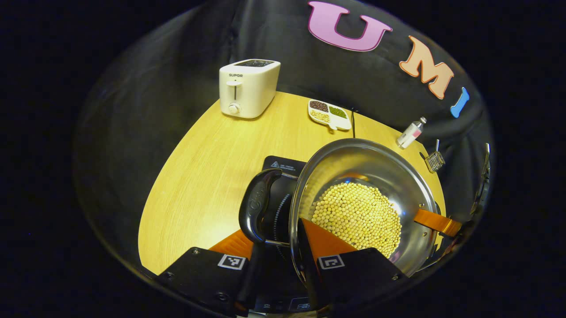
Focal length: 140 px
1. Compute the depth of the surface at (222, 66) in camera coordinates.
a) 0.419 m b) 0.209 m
a) 0.419 m
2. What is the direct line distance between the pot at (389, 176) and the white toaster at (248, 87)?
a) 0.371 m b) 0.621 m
a) 0.371 m
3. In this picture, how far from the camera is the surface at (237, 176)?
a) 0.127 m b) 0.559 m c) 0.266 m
c) 0.266 m
